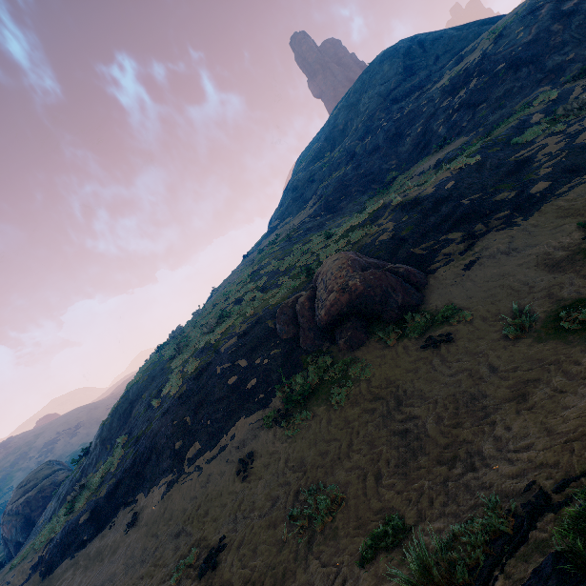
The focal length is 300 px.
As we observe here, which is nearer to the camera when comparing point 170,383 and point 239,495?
point 239,495

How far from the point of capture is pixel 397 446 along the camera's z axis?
532cm

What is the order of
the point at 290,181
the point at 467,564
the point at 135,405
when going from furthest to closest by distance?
the point at 290,181 > the point at 135,405 > the point at 467,564

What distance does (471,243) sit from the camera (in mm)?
10474

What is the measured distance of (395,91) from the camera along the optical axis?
106 feet

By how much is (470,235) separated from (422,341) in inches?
205

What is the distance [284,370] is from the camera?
1104cm

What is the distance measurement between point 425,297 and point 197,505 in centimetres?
901

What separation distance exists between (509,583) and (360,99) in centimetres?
4637

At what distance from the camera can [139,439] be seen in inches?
552

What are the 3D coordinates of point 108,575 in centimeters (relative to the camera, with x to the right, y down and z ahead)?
(-525, 802, 854)

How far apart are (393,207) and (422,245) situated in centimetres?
432

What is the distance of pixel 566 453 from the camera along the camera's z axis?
292 centimetres

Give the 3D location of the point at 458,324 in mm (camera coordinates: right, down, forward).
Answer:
(4122, 788, 7578)

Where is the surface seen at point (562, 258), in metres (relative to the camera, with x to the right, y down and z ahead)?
(6.29, -0.79, 7.13)

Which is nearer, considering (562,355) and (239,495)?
(562,355)

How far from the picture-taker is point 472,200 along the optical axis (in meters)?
12.2

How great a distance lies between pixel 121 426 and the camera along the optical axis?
17357 millimetres

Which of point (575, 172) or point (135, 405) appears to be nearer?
point (575, 172)

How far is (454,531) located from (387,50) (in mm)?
49145

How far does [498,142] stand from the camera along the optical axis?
14.6 metres

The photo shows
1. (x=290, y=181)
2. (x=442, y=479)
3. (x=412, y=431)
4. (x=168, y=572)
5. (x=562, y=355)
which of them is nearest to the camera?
(x=442, y=479)

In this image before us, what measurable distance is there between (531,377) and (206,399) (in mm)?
10889
